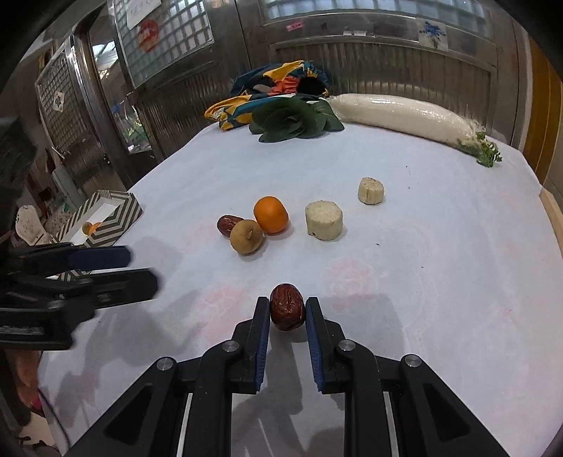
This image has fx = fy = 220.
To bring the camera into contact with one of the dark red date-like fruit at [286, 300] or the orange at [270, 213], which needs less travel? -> the dark red date-like fruit
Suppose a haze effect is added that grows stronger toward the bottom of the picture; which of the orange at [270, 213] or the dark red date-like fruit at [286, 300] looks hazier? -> the dark red date-like fruit
